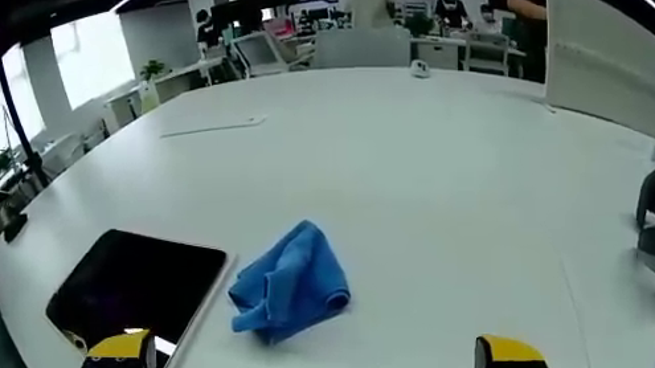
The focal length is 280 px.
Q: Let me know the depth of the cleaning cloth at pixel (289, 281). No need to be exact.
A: Approximately 0.18 meters.
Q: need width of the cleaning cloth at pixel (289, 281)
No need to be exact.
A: Approximately 0.08 meters.
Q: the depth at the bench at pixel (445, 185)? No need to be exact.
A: Approximately 0.29 meters.
